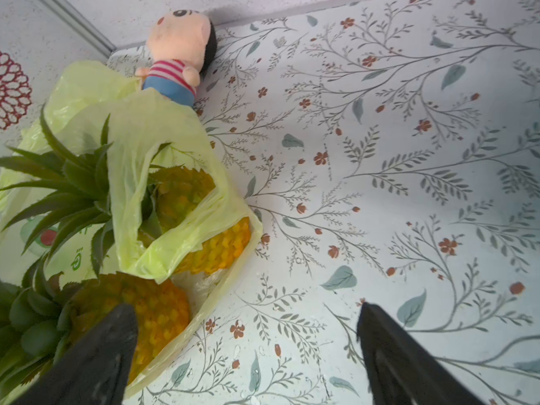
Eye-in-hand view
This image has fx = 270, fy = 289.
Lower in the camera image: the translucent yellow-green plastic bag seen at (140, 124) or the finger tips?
The finger tips are lower in the camera image.
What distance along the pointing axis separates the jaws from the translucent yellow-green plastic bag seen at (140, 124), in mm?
Still 122 millimeters.
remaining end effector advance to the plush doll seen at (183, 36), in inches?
Approx. 15.5 inches.
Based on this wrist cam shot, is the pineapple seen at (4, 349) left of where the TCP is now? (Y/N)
Y
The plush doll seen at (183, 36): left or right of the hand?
Hmm, left.
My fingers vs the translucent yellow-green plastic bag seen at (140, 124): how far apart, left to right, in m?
About 0.078 meters left, I think.
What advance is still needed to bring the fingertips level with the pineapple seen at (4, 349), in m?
Estimated 0.049 meters.
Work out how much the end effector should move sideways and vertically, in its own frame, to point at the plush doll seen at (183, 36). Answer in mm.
Move the gripper 104 millimeters left and 74 millimeters up.
